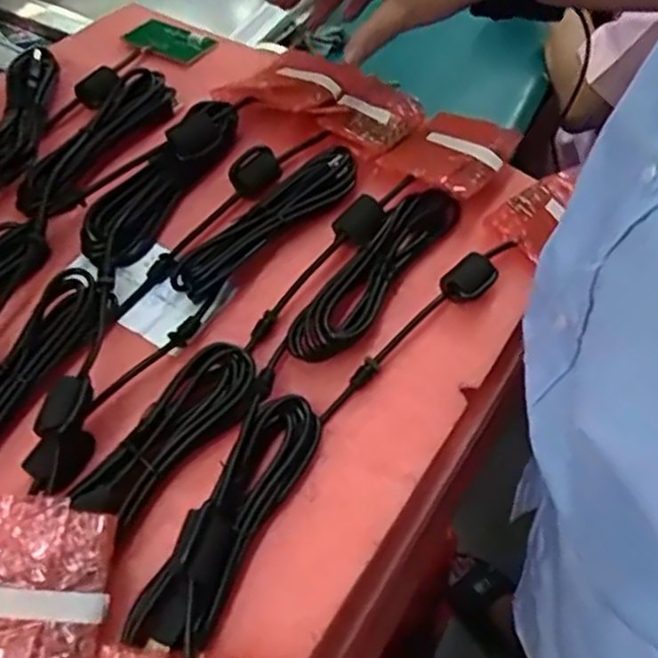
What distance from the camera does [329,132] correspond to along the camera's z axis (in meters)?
0.492

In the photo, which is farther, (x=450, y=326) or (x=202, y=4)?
(x=202, y=4)

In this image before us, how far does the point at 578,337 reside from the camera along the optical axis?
302mm

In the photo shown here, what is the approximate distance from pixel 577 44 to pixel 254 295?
25.50 inches

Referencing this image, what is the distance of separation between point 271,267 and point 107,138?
5.91 inches

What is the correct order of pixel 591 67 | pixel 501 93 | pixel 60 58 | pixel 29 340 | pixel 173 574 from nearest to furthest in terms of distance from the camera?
pixel 173 574 → pixel 29 340 → pixel 60 58 → pixel 591 67 → pixel 501 93

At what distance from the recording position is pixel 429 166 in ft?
1.547

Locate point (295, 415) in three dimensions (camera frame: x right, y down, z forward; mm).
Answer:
(-18, 46, 375)

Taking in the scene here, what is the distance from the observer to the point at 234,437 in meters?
0.376

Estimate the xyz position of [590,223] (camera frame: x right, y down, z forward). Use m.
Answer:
(0.105, -0.042, 0.283)

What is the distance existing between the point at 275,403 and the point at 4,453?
0.142m

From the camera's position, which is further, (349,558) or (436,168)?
(436,168)

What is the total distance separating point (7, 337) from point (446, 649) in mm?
942

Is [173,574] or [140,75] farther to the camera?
[140,75]

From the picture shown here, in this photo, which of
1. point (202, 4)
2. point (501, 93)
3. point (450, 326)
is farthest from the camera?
point (202, 4)

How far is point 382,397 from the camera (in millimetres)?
394

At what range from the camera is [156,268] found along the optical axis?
0.426m

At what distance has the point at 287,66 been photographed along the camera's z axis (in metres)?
0.518

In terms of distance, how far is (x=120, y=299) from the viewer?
16.38 inches

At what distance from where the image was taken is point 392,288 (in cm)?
42.8

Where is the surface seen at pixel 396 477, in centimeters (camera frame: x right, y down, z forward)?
(3.5, 7.8, 37.1)

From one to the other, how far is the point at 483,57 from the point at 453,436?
0.698 m

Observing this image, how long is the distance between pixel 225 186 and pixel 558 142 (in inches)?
32.18
